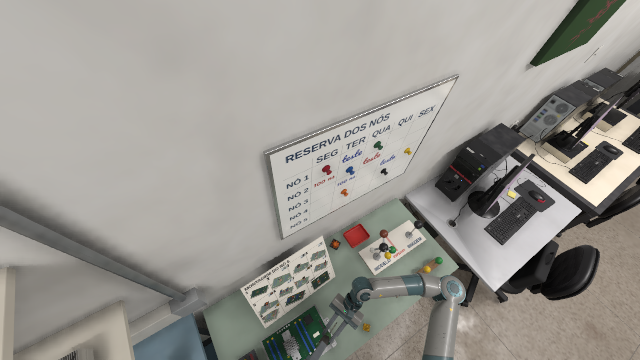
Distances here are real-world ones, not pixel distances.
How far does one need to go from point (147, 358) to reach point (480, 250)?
180.5 cm

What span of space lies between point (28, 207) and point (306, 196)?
0.67 meters

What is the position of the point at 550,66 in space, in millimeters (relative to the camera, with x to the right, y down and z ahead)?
(1312, -646, 1421)

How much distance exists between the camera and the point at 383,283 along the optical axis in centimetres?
93.2

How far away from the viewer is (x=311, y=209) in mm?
1029

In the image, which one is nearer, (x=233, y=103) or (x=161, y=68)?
(x=161, y=68)

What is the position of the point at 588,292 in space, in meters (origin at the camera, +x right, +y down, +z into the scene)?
(2.325, 0.974, 2.161)

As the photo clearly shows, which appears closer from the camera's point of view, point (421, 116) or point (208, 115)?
point (208, 115)

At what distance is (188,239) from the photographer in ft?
2.40

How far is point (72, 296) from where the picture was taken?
0.64m

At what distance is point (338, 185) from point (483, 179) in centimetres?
139.4

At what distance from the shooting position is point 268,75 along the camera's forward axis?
479 millimetres

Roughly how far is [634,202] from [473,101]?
1.60 meters

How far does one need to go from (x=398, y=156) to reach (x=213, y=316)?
45.66 inches

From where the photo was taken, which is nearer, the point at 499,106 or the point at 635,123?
the point at 499,106

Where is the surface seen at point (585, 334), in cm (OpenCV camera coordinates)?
(210.0, 122.2, 197.3)

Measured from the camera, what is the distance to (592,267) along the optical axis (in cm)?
138.9

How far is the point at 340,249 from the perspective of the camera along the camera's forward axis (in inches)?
56.27

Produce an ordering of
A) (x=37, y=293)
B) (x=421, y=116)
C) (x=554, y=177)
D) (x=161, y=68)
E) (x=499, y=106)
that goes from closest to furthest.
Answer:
1. (x=161, y=68)
2. (x=37, y=293)
3. (x=421, y=116)
4. (x=499, y=106)
5. (x=554, y=177)

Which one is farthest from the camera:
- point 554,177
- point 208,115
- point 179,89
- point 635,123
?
point 635,123

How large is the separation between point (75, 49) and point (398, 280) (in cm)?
102.9

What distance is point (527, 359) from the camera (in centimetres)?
185.6

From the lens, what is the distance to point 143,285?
2.374ft
